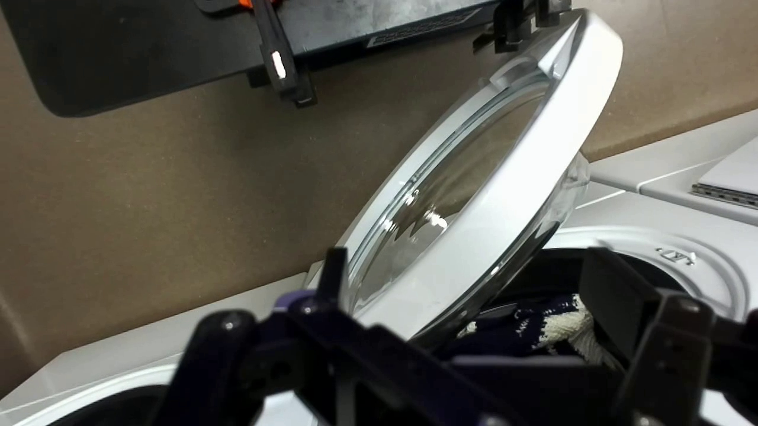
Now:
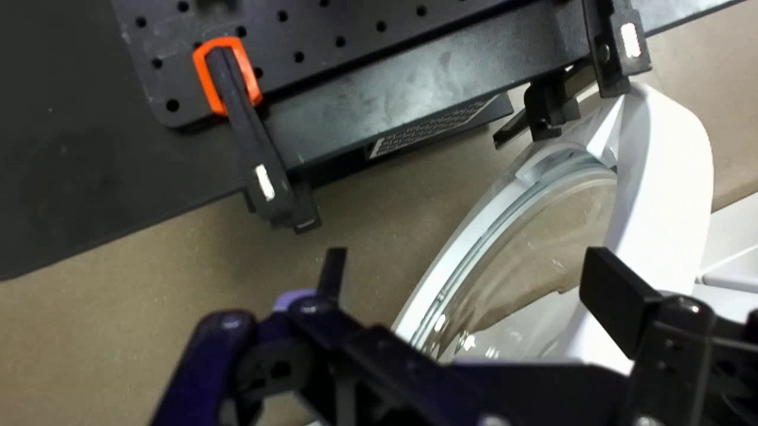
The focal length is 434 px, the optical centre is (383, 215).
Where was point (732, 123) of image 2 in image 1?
[720, 51]
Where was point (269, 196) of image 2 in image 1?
[281, 76]
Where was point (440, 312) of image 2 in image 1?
[413, 190]
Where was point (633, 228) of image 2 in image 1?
[535, 128]
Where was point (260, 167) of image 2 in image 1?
[276, 53]
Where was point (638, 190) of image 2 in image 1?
[548, 101]
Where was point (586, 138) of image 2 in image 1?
[540, 55]
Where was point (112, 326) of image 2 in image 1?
[123, 177]
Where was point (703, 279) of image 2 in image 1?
[640, 189]
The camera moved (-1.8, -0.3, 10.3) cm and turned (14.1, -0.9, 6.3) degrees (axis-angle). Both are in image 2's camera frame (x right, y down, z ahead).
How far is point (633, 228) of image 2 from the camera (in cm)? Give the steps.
Same point in image 1: (535, 128)
Lens distortion: small
Corrected for the turn = (535, 128) rotated by (-14.1, 0.9, -6.3) degrees = (535, 219)
Parallax in x = 535 - 633 = -98 px
Pixels from centre = 535 - 383 = 152 px
Depth = (focal length · move right - pixels from centre · move ahead) / parallax = (434 · (-1.8) - 152 · 10.3) / (-98) = (-781.2 - 1565.6) / (-98) = -2346.8 / (-98) = 23.9 cm
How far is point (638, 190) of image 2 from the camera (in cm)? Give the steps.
Same point in image 1: (548, 101)
Lens distortion: small
Corrected for the turn = (548, 101) rotated by (-14.1, 0.9, -6.3) degrees = (542, 193)
Parallax in x = 542 - 638 = -96 px
Pixels from centre = 542 - 383 = 159 px
Depth = (focal length · move right - pixels from centre · move ahead) / parallax = (434 · (-1.8) - 159 · 10.3) / (-96) = (-781.2 - 1637.7) / (-96) = -2418.9 / (-96) = 25.2 cm
